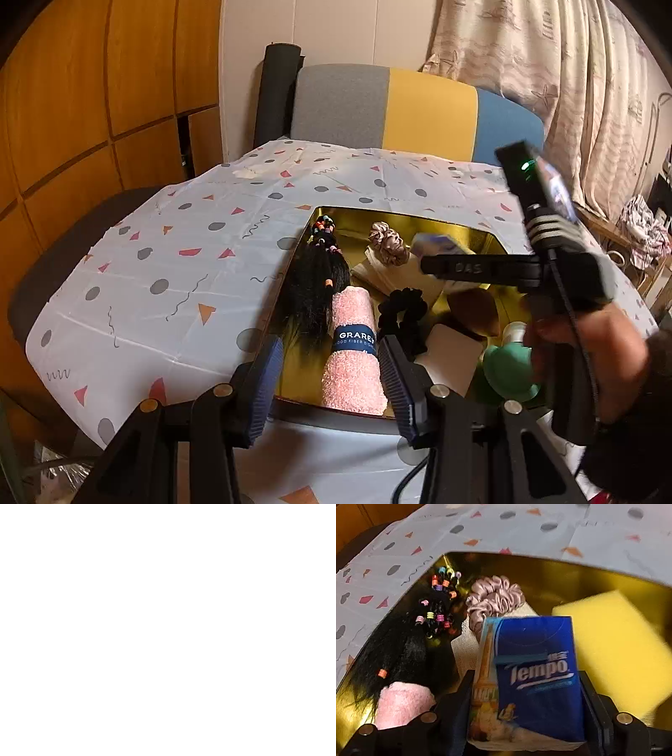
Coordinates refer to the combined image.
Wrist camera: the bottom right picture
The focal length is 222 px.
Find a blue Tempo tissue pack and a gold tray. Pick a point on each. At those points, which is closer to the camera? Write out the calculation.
Blue Tempo tissue pack: pixel (538, 674), depth ≈ 10.5 cm
Gold tray: pixel (599, 570), depth ≈ 18.4 cm
Compare the depths: 10.5 < 18.4
Closer to the camera: blue Tempo tissue pack
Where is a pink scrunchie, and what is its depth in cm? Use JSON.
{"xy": [495, 596], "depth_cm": 18.2}
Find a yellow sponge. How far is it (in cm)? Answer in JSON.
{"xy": [620, 649], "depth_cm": 14.3}
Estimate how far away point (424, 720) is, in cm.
7.3
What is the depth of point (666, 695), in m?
0.121
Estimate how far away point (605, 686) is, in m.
0.129
